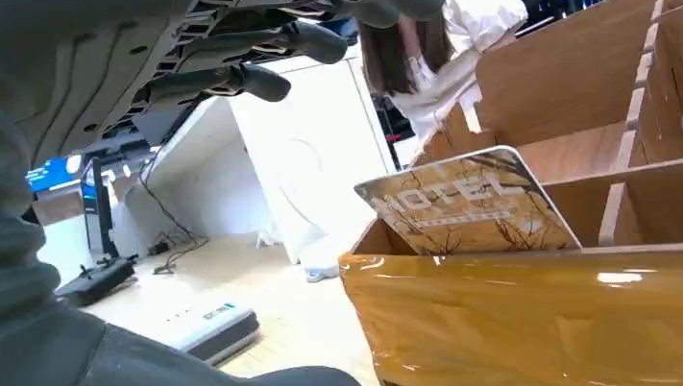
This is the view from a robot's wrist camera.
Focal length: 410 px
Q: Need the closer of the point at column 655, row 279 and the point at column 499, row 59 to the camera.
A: the point at column 655, row 279
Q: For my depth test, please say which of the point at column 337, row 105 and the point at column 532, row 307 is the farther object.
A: the point at column 337, row 105
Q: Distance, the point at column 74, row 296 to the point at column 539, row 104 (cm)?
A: roughly 90.8 cm
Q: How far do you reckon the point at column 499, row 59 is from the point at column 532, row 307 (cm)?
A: roughly 17.1 cm
